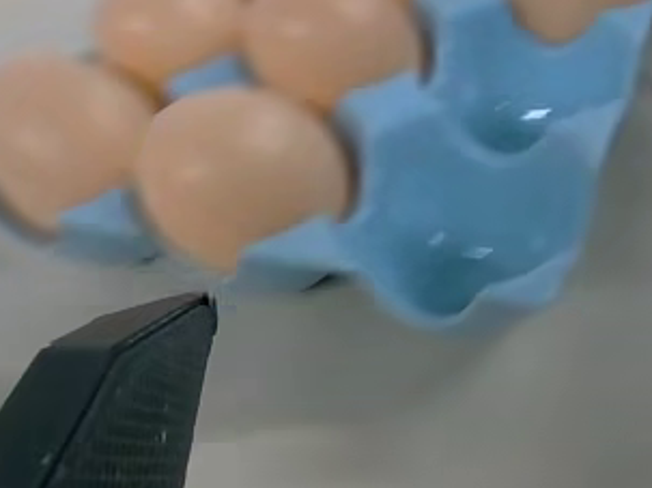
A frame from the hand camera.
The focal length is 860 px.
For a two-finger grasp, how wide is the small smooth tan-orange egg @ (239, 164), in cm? 4.0 cm
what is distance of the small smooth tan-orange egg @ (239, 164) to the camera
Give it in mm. 165 mm
